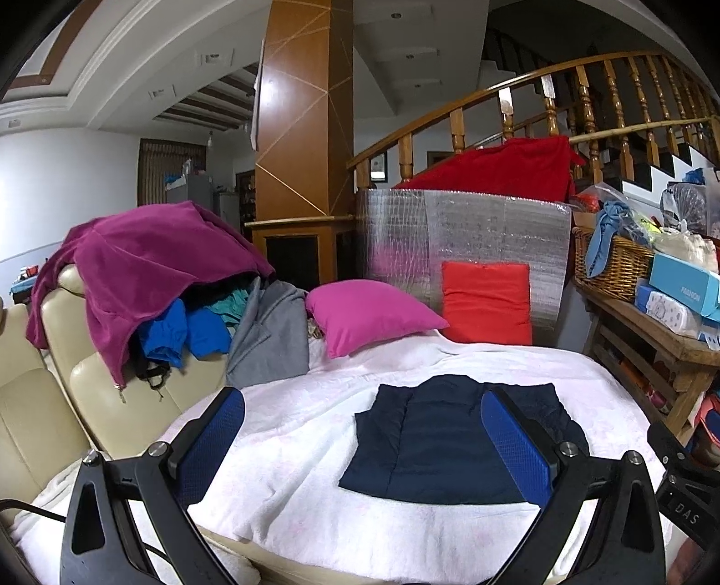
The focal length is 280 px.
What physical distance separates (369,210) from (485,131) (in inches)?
140.32

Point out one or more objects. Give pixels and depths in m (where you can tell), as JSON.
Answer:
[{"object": "pink pillow", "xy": [366, 313], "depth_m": 0.807}, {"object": "silver foil panel", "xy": [466, 229], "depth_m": 1.149}, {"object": "white blanket", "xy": [293, 452], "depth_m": 0.486}, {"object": "navy blue garment", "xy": [445, 445], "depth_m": 0.415}, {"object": "red cushion", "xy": [489, 302], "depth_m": 1.054}, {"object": "cream sofa", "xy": [24, 406]}]

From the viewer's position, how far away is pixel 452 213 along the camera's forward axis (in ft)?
3.756

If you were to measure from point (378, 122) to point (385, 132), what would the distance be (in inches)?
8.91

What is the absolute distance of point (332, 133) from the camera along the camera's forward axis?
1.067m

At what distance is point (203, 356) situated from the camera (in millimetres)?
672

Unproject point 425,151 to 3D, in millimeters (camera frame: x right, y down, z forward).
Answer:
(1028, -2251, 3964)

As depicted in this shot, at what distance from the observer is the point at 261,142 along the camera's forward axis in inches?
43.59

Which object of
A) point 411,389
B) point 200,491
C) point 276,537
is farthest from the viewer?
point 411,389

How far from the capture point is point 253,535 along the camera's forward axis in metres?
0.302

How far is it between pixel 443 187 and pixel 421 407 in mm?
957

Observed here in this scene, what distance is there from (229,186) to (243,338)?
5.265 meters

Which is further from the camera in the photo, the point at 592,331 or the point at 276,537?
the point at 592,331

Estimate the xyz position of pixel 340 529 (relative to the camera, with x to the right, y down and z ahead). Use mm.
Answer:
(-32, 373, 323)

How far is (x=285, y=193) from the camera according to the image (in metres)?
1.137

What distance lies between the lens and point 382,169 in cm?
438.9

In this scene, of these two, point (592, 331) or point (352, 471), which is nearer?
point (352, 471)

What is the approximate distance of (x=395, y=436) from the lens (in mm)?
462
